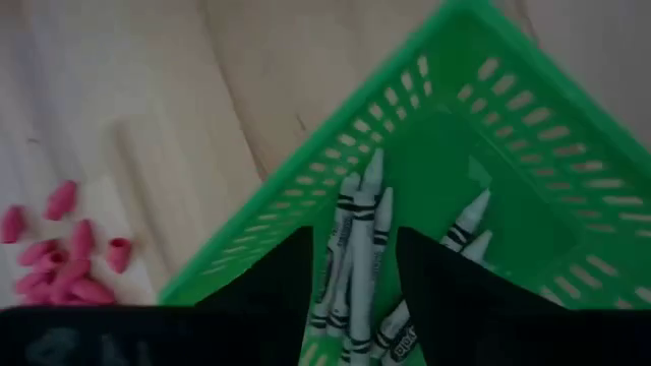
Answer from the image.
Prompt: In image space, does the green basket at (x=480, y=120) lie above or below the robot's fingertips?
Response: Above.

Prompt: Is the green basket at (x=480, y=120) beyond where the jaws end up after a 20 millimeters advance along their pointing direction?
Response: Yep.

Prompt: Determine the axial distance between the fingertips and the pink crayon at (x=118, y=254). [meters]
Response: 0.069 meters.

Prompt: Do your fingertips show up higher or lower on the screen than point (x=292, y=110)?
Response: Lower.

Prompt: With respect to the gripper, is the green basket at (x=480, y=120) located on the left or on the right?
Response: Right.

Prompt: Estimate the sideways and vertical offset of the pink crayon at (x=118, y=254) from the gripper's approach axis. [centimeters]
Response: 13.3 centimeters left; 4.8 centimeters down.

